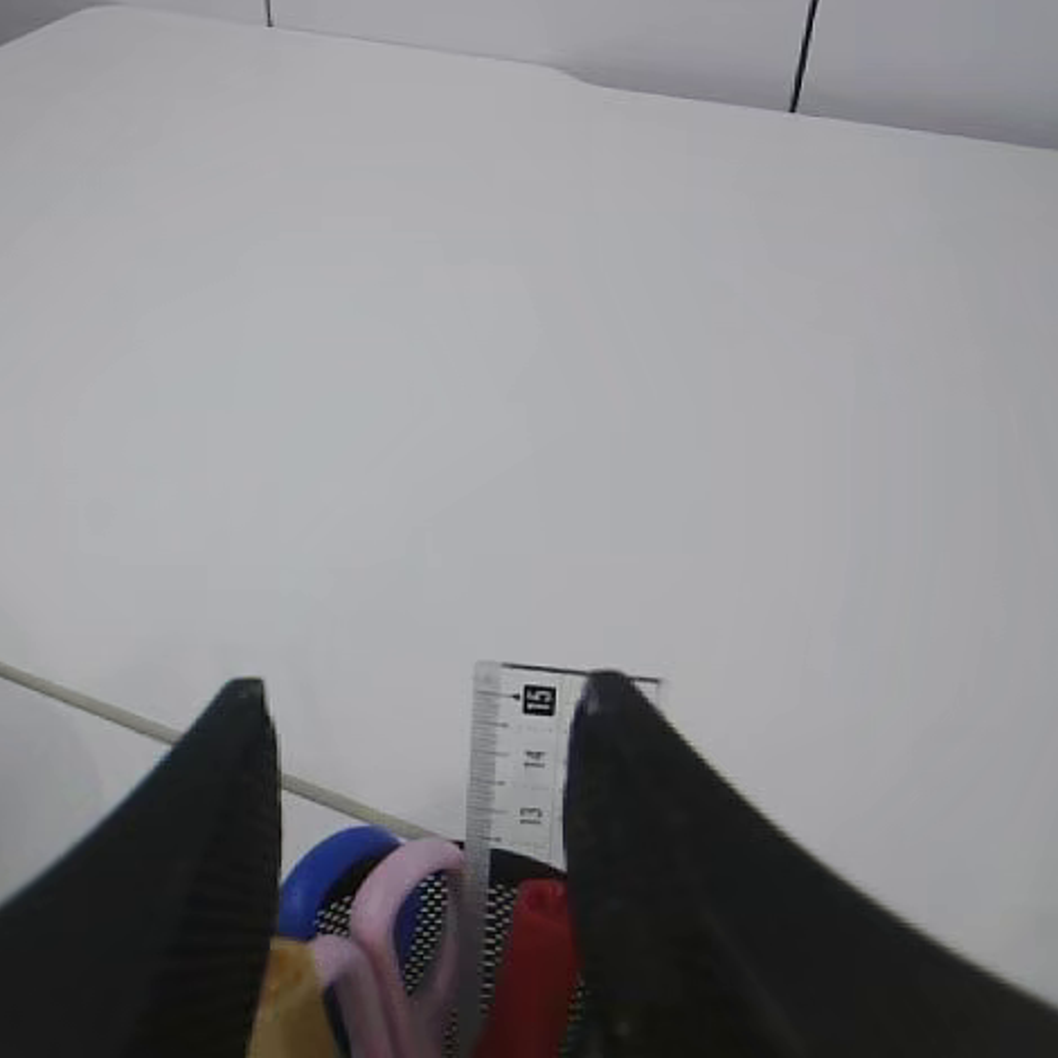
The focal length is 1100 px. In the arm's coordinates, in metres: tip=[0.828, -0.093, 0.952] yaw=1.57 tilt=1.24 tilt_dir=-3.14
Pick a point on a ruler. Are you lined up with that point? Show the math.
Ruler: pixel (525, 703)
Spot straight below the gripper: (416, 981)
Gap right in the image: about 0.018 m
Gap up in the image: about 0.029 m
Image right, in the arm's axes = (cos(yaw), sin(yaw)) = (cos(1.57), sin(1.57)) = (0.001, 1.000)
Image up, in the arm's axes = (-sin(yaw), cos(yaw)) = (-1.000, 0.001)
Move = gap right * image right + gap up * image up = 0.018 * (0.001, 1.000) + 0.029 * (-1.000, 0.001) = (-0.029, 0.018) m
Target = tip + move = (0.828, -0.093) + (-0.029, 0.018) = (0.799, -0.075) m
Distance to move = sqrt((-0.029)^2 + 0.018^2) = 0.034 m
Lined up (within 0.02 m)? 0.034 >= 0.02, so no
